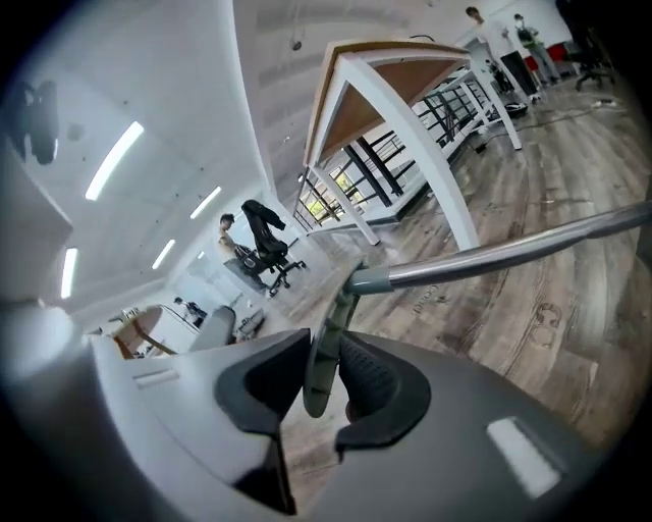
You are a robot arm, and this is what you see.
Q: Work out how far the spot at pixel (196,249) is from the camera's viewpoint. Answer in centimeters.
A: ~1157.6 centimeters
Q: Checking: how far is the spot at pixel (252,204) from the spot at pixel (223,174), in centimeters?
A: ~992.5 centimeters
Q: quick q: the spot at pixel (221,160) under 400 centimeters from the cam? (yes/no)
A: no
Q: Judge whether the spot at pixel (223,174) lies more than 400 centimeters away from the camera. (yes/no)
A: yes
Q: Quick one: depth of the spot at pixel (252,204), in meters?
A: ~4.156 meters
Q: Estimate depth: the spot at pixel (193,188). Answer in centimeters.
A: ~864.1 centimeters
